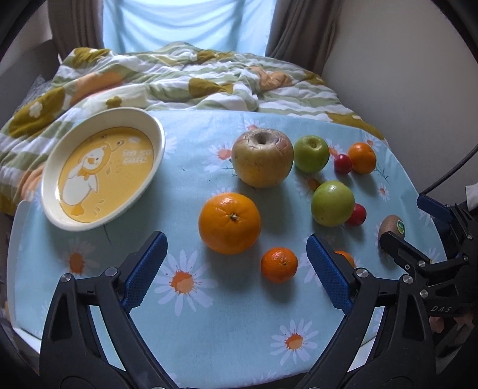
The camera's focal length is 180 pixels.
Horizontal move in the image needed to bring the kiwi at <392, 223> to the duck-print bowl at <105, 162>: left.
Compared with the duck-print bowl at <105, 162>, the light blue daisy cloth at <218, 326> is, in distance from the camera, closer.
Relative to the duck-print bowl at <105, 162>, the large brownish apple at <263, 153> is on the right in the image.
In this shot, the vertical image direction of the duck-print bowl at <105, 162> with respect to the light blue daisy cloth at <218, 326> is up.
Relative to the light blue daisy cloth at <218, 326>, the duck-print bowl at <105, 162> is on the left in the image.
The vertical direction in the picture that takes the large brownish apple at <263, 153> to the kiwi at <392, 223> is down.
